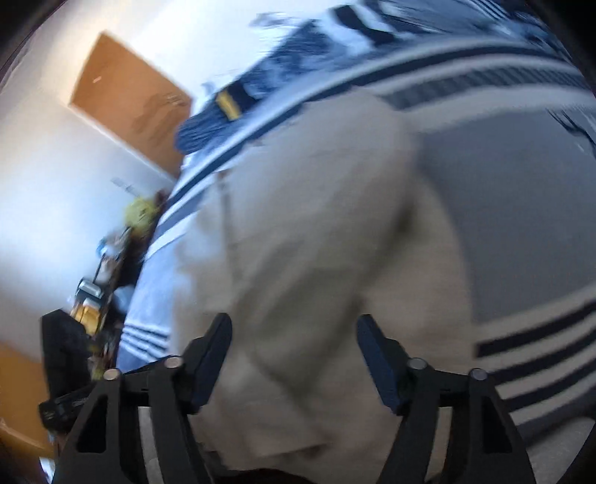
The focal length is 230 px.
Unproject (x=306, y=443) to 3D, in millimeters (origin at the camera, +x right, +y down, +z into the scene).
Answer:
(10, 145, 136)

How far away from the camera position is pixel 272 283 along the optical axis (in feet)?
0.713

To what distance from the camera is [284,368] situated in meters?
0.174

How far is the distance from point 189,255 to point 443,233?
0.371 meters

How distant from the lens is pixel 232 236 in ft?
1.028

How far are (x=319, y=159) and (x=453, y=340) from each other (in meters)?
0.244

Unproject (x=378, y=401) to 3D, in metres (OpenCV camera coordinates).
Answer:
(0.059, 0.101, 0.130)

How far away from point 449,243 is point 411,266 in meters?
0.037

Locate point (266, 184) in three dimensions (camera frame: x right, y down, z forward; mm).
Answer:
(-42, -110, 336)

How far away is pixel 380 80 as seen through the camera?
1.043ft

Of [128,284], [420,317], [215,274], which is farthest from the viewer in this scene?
[128,284]

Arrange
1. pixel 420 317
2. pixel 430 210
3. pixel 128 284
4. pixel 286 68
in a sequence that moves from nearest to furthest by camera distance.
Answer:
1. pixel 420 317
2. pixel 430 210
3. pixel 286 68
4. pixel 128 284

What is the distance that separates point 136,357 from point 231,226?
1.314 feet

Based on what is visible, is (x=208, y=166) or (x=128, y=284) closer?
(x=208, y=166)

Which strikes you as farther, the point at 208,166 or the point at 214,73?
the point at 214,73

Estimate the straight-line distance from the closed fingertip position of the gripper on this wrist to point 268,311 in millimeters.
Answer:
76

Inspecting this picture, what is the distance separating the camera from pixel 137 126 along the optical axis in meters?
1.631

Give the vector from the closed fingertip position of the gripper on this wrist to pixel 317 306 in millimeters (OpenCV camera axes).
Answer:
(19, 5, 61)

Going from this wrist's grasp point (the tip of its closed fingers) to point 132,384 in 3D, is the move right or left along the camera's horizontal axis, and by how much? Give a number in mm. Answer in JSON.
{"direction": "left", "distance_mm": 62}

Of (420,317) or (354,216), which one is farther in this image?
(354,216)

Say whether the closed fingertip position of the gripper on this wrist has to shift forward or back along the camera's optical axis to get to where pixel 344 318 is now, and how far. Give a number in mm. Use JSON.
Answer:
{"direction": "forward", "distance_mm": 46}

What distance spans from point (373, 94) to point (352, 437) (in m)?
0.412

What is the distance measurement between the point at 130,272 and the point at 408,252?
5.591ft

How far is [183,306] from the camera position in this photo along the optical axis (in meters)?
0.295

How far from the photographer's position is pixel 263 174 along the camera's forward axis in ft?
1.187

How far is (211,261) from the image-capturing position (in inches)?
12.31

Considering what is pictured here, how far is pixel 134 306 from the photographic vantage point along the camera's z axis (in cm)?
55.9
